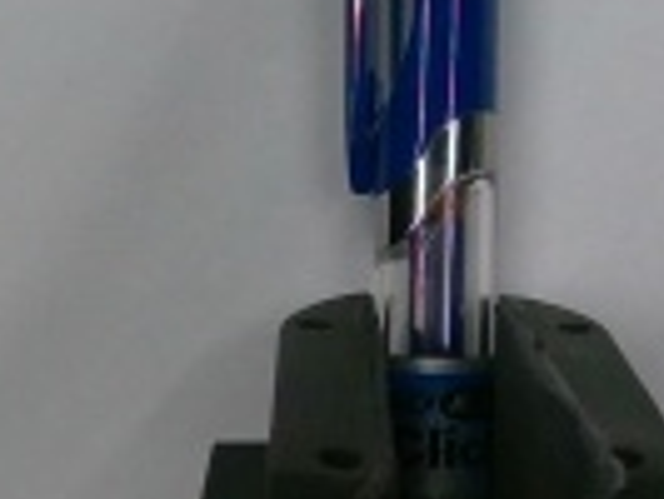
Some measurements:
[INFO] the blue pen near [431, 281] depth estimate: 91 millimetres.
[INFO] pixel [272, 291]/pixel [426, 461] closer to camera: Pixel [426, 461].
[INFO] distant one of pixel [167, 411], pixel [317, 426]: Pixel [167, 411].
